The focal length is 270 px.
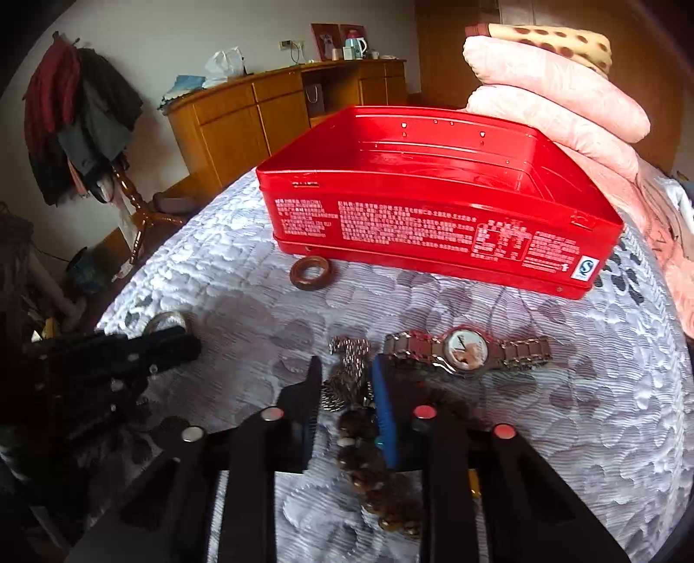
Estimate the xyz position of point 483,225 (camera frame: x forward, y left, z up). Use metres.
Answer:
(0.132, -0.076, 0.039)

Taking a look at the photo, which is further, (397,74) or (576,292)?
(397,74)

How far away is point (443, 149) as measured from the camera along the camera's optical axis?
29.4cm

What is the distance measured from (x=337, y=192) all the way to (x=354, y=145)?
0.705 feet

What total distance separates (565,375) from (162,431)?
239mm

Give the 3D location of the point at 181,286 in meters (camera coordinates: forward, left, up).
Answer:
(0.194, 0.140, 0.007)

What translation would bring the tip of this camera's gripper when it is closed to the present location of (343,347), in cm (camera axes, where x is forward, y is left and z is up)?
(1.6, 0.3, 0.8)

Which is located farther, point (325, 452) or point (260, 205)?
point (260, 205)

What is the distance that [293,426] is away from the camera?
0.074 metres

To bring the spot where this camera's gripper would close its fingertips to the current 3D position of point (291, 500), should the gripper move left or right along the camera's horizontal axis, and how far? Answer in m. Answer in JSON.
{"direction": "left", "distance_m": 0.027}

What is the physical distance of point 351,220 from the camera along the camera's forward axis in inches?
6.28

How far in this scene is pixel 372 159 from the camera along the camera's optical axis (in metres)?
0.318

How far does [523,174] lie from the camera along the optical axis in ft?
0.888

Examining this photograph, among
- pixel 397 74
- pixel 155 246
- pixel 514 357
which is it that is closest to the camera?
pixel 514 357

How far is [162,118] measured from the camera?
1.128 m

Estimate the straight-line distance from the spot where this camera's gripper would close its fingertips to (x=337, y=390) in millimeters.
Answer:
12

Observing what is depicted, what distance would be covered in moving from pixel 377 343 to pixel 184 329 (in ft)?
0.410

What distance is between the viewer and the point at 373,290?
172 mm

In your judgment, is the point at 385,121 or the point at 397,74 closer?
the point at 385,121

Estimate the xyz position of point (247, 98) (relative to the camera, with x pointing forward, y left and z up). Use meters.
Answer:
(1.150, 0.572, 1.135)

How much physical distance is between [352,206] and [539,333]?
5.52 inches

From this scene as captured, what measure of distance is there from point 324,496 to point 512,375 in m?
0.113

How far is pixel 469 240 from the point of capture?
142 millimetres

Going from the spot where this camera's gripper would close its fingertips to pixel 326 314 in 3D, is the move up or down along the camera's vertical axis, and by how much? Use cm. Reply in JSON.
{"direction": "up", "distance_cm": 2.5}

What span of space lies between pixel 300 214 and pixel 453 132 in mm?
250

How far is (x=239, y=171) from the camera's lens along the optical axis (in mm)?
1385

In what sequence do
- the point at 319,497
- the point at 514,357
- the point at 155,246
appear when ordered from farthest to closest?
the point at 155,246 → the point at 514,357 → the point at 319,497
